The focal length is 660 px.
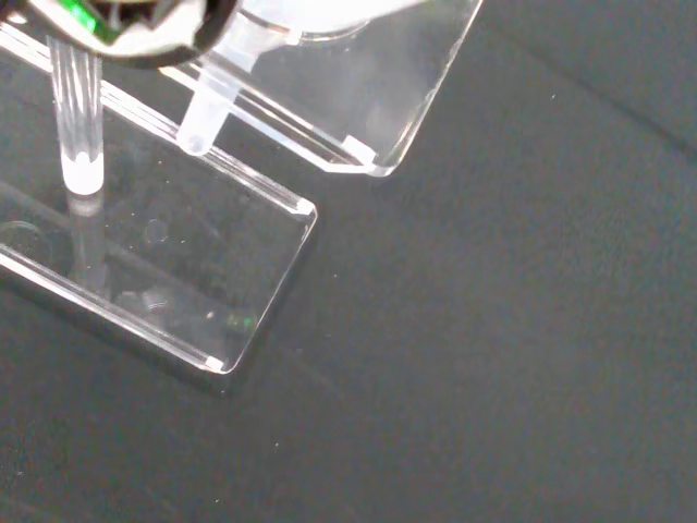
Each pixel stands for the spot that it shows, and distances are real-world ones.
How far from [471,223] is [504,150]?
58 mm

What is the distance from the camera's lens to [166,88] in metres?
0.34

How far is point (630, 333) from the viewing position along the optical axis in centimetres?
38.5

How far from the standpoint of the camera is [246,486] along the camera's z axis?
0.940 ft

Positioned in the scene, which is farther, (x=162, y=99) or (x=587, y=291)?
(x=587, y=291)

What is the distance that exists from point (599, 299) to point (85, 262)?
276mm

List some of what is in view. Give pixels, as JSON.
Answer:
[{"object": "stem", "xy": [204, 119]}]

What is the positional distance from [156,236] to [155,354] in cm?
5.5

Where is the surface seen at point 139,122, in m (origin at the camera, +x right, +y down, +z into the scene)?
(-0.103, -0.068, 0.327)

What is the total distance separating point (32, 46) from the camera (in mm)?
322

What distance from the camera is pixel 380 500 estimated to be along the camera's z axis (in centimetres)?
30.4

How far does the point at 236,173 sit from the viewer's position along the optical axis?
0.34m

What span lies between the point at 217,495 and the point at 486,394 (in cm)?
14.2

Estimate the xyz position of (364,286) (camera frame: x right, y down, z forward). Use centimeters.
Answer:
(0.6, 1.2, 33.8)

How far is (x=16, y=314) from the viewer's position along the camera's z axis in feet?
0.92

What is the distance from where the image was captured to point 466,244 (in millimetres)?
368

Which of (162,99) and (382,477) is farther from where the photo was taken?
(162,99)

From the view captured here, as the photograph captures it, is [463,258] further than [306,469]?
Yes
